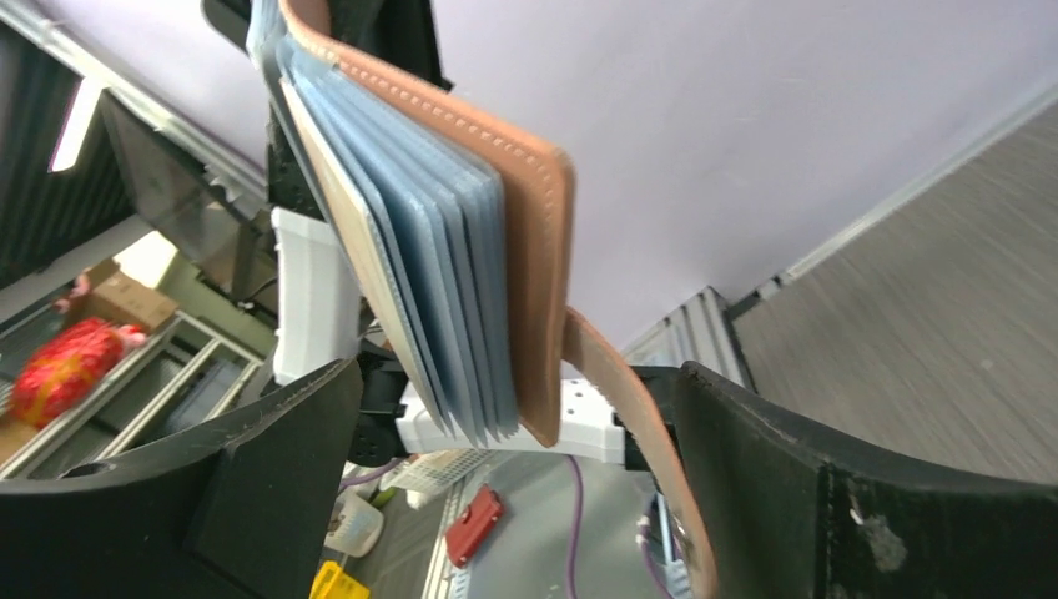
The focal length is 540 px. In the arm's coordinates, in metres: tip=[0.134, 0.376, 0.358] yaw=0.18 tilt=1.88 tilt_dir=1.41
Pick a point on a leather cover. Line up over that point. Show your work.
Leather cover: pixel (553, 333)
Going straight down, the gripper lands: below the picture
Offset right in the picture ≈ 0.029 m
Offset up in the picture ≈ -0.041 m (as if seen from straight overhead; perspective puts the point's pixel above the landing spot)
Picture right, in the arm's axes = (cos(yaw), sin(yaw)) = (cos(0.18), sin(0.18)) = (0.984, 0.179)
Picture up, in the arm's axes = (-sin(yaw), cos(yaw)) = (-0.179, 0.984)
Move = offset right × picture right + offset up × picture up = 0.029 × (0.984, 0.179) + (-0.041) × (-0.179, 0.984) = (0.036, -0.035) m
New position = tip + move = (0.134, 0.376) + (0.036, -0.035) = (0.170, 0.341) m
Length of the move = √(0.036² + (-0.035)²) = 0.050 m
Lined up to begin with (within 0.02 m)? 0.050 ≥ 0.02, so no
